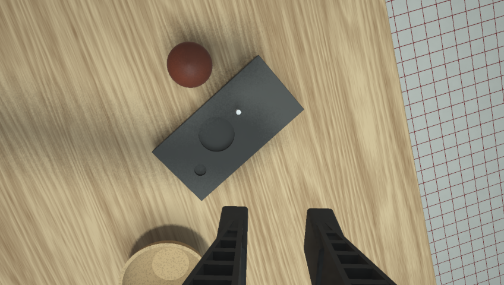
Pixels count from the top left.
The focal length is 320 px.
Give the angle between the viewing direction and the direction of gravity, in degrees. 13
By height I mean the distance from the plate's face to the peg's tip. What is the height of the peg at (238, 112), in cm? 1
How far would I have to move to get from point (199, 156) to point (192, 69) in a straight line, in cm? 8
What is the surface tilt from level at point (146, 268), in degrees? 49
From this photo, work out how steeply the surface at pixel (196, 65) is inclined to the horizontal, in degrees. 20
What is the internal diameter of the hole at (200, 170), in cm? 1
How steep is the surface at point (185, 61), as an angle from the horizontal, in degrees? 10
